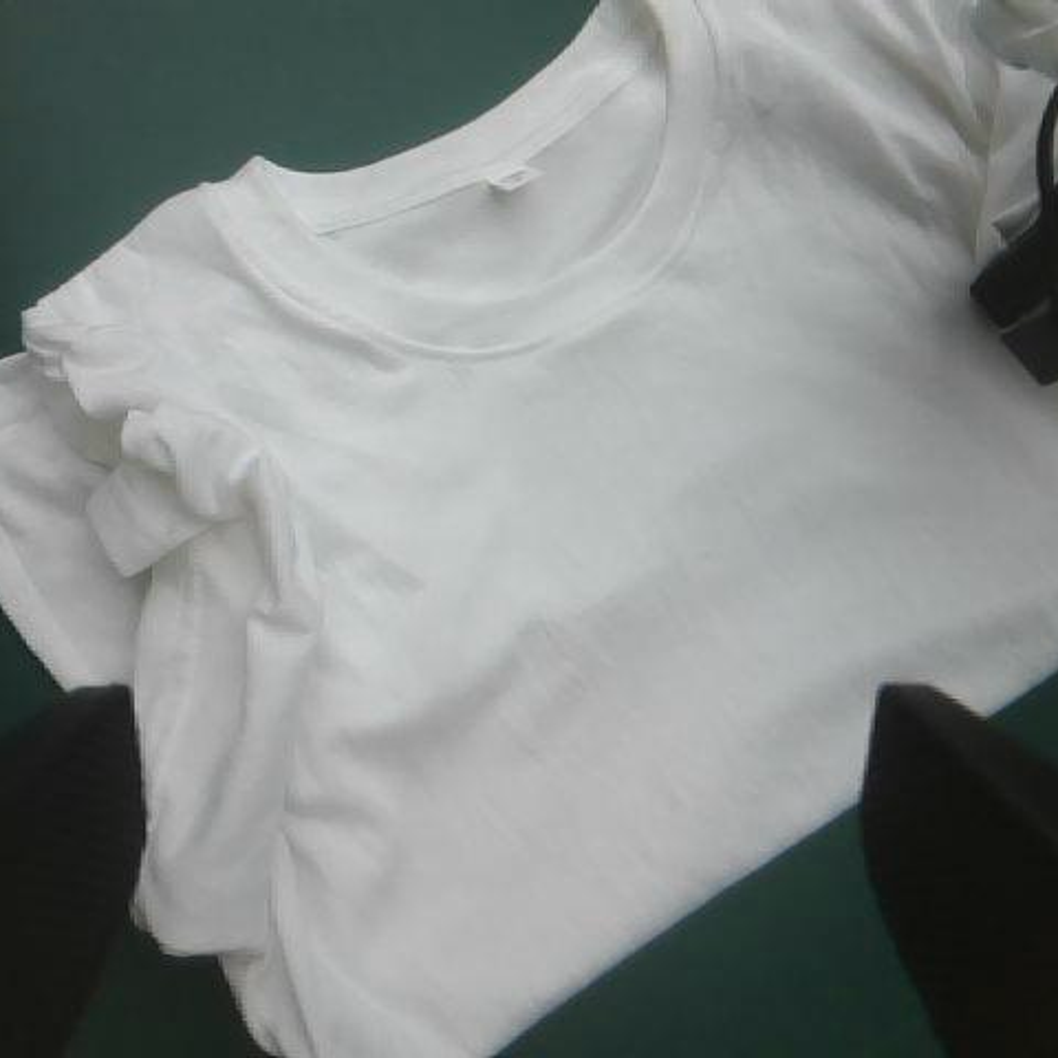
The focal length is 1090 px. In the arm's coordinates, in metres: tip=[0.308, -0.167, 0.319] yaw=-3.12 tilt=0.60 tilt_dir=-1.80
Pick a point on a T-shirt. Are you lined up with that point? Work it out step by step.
T-shirt: pixel (503, 486)
Going straight down, the gripper lands at: (393, 730)
Error right in the picture ≈ 0.038 m
Error up in the picture ≈ 0.079 m
Picture right, in the arm's axes = (cos(yaw), sin(yaw)) = (cos(-3.12), sin(-3.12)) = (-1.000, -0.022)
Picture up, in the arm's axes = (-sin(yaw), cos(yaw)) = (0.022, -1.000)
Move = error right × picture right + error up × picture up = 0.038 × (-1.000, -0.022) + 0.079 × (0.022, -1.000) = (-0.036, -0.080) m
New position = tip + move = (0.308, -0.167) + (-0.036, -0.080) = (0.272, -0.247) m
Distance to move = √((-0.036)² + (-0.080)²) = 0.088 m
Lined up (within 0.02 m)? 0.088 ≥ 0.02, so no
